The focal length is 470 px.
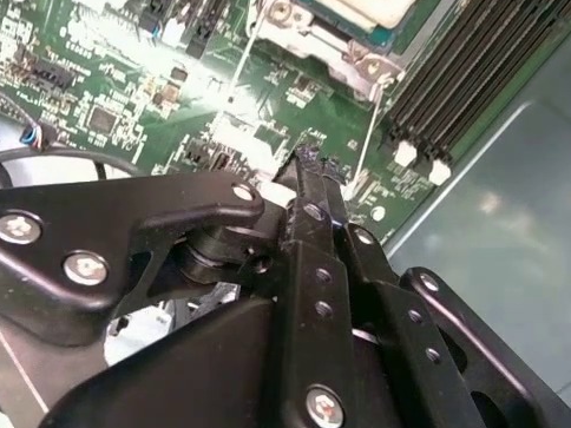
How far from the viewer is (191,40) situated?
184 millimetres

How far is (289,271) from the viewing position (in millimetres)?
90

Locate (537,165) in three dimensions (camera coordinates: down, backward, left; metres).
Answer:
(-0.020, -0.191, -0.103)

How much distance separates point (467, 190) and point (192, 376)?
191 mm

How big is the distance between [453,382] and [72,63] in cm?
20.1

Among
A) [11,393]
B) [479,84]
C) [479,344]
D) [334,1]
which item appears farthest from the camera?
[479,84]

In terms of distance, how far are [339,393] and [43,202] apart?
0.056 m

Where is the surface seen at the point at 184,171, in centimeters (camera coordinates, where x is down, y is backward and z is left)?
(-2.2, -23.8, 5.1)

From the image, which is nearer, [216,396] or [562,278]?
[216,396]

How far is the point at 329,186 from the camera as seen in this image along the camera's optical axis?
15.2 cm

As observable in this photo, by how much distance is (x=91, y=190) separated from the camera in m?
0.085

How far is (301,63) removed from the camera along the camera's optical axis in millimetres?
208

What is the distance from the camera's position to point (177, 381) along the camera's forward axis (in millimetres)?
62

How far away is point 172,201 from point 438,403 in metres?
0.061

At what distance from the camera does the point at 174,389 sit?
0.061 m

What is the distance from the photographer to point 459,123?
221 millimetres

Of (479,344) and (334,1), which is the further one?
(334,1)

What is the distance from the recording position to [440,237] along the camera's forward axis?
22.8cm

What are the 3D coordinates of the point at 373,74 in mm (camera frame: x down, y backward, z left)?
(-60, -202, -38)

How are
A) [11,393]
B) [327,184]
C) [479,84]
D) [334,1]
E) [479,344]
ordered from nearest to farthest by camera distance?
[11,393]
[479,344]
[327,184]
[334,1]
[479,84]

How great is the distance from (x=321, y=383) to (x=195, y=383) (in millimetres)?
17
